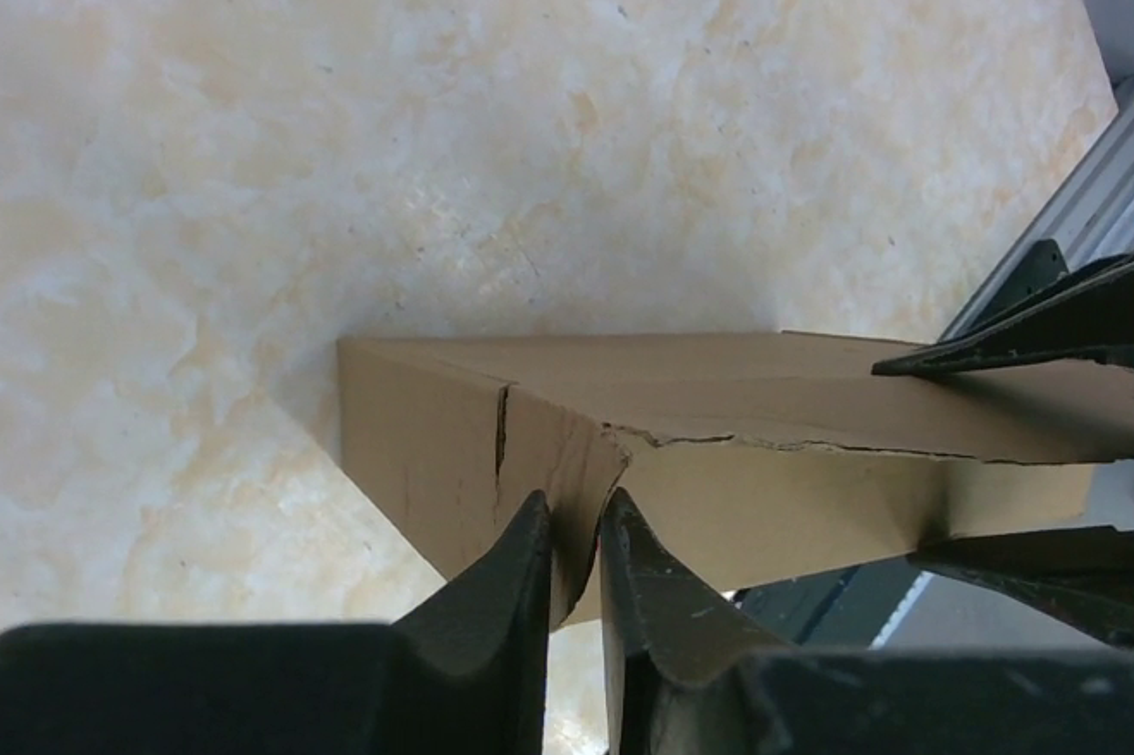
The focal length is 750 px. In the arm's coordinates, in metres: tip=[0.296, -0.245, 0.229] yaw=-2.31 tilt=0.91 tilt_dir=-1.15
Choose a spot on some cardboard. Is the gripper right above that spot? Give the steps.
Cardboard: pixel (570, 413)
Going straight down, the gripper lands at: (579, 505)
Gap right in the picture ~ -0.003 m
Gap up in the picture ~ 0.019 m
Picture right, in the arm's axes = (cos(yaw), sin(yaw)) = (cos(-2.31), sin(-2.31)) = (-0.674, -0.739)
Picture up, in the arm's axes = (-sin(yaw), cos(yaw)) = (0.739, -0.674)
Move = gap right * picture right + gap up * picture up = -0.003 * (-0.674, -0.739) + 0.019 * (0.739, -0.674) = (0.016, -0.011) m
Goal = tip + move = (0.296, -0.245) + (0.016, -0.011) = (0.312, -0.256) m
Length of the move = sqrt(0.016**2 + (-0.011)**2) = 0.019 m
Lined up (within 0.02 m)? 0.019 < 0.02, so yes
